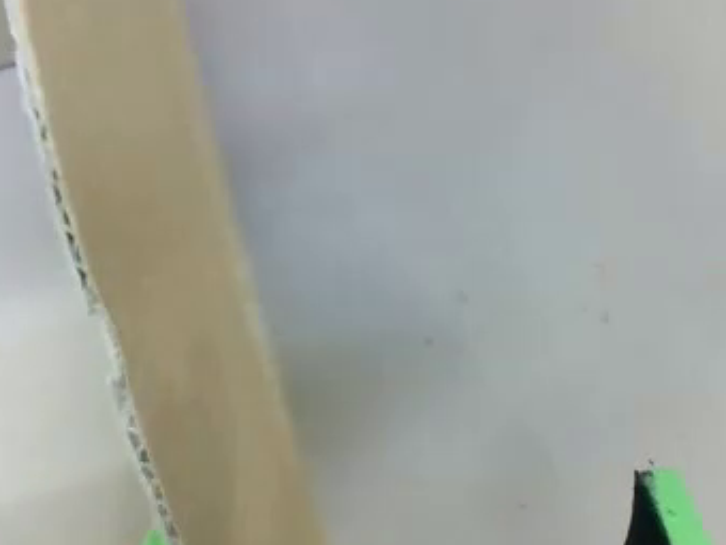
- What is the true 3D distance from the spot at (276, 201) to the spot at (569, 308)?
A: 308 mm
B: 619 mm
C: 76 mm
D: 153 mm
- D
- how far is the spot at (434, 150) from the spot at (317, 394) in real life
A: 182 mm
B: 124 mm
- B
- Camera-to-spot at (381, 43) range?
A: 346 mm
B: 699 mm
C: 1413 mm
- A
- Tell me how far it is between the spot at (54, 302) and the spot at (387, 48).
A: 91 mm
B: 187 mm
- B
- please estimate depth for the spot at (434, 150)
A: 354 mm
B: 218 mm
- A
- camera to the spot at (387, 48) distance pls
A: 247 mm
B: 347 mm
- B
- Is the spot at (54, 302) less than 390 mm away from where the picture was taken?
A: Yes
B: No
- A
